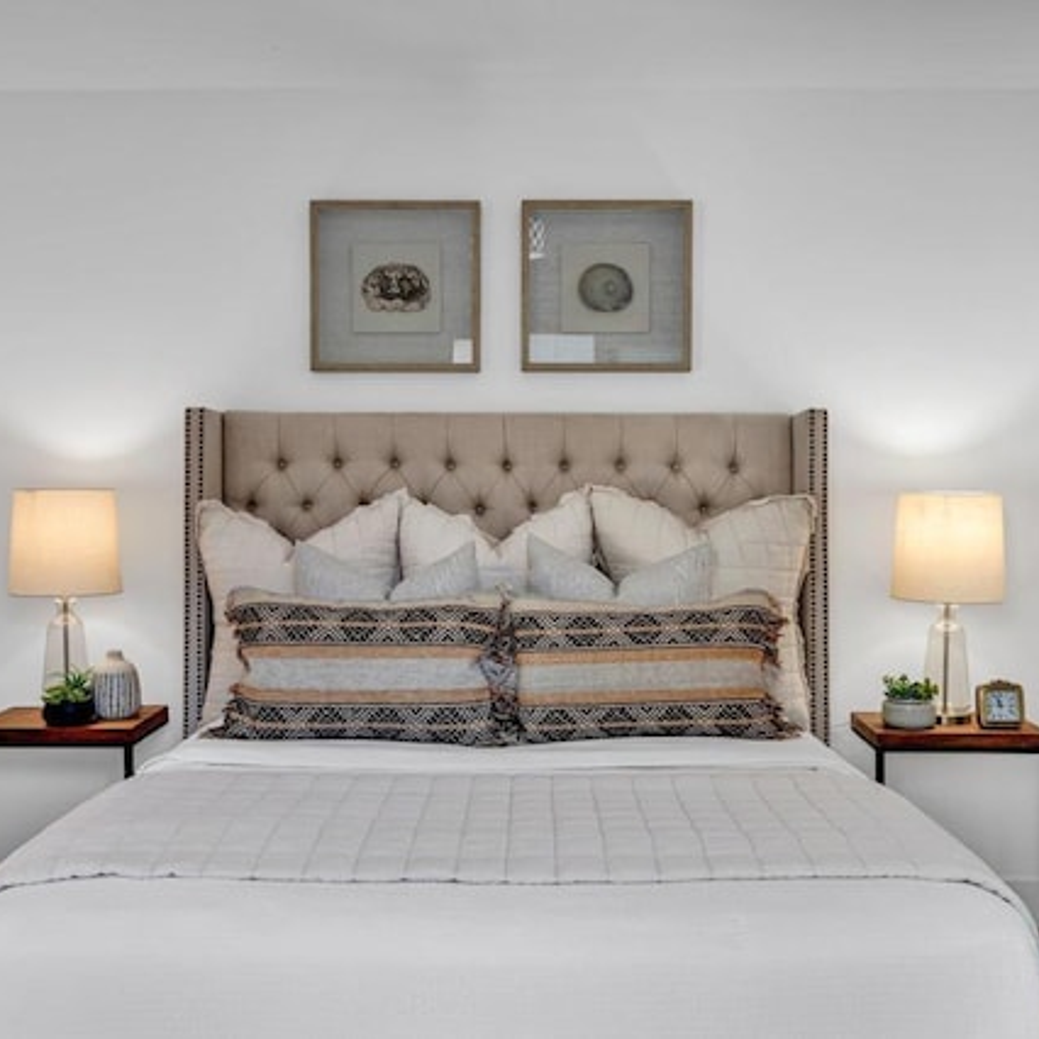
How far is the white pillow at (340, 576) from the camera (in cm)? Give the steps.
Opposite edges: (291, 562), (387, 598)
Real size ≈ 27.5 cm
Apparent size = √((387 - 291)² + (598 - 562)²) = 103 px
Focal length ≈ 1120 px
Depth = focal length · real size / apparent size = 1120 · 27.5 / 103 = 299.0 cm
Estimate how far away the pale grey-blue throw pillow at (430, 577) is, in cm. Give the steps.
Opposite edges: (391, 600), (476, 556)
Real size ≈ 25.7 cm
Apparent size = √((476 - 391)² + (600 - 556)²) = 96 px
Depth = focal length · real size / apparent size = 1120 · 25.7 / 96 = 299.8 cm
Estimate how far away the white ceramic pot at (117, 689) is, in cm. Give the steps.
Opposite edges: (116, 649), (116, 720)
Real size ≈ 20.3 cm
Apparent size = 720 - 649 = 71 px
Depth = focal length · real size / apparent size = 1120 · 20.3 / 71 = 320.2 cm
